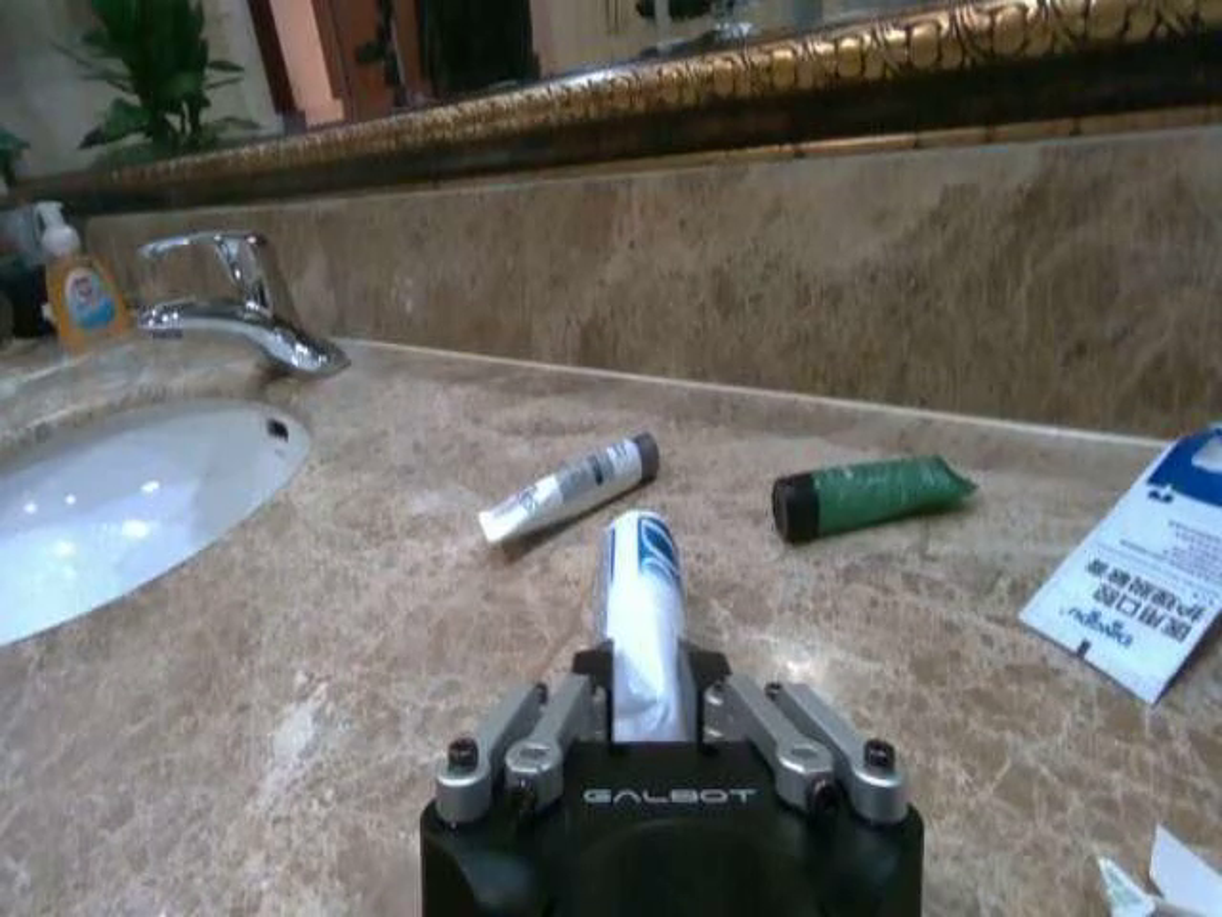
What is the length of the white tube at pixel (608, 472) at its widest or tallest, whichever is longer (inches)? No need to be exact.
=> 4
